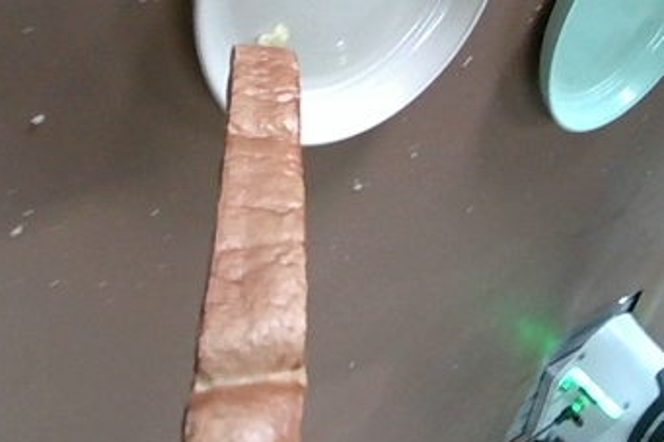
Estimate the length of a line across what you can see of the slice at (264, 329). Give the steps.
True span: about 1.9 cm
Edges: (198, 322), (307, 334)
Span in pixels = sqrt((307 - 198)^2 + (334 - 322)^2) = 110 px
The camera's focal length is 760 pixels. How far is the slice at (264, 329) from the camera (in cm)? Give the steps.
Distance from the camera = focal length * true span / span in pixels = 760 * 1.9 / 110 = 13.1 cm
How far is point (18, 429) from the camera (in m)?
0.455
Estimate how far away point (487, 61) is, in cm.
53.6
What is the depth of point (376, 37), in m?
0.445
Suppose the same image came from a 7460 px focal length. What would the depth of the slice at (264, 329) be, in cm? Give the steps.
Distance from the camera = focal length * true span / span in pixels = 7460 * 1.9 / 110 = 128.9 cm
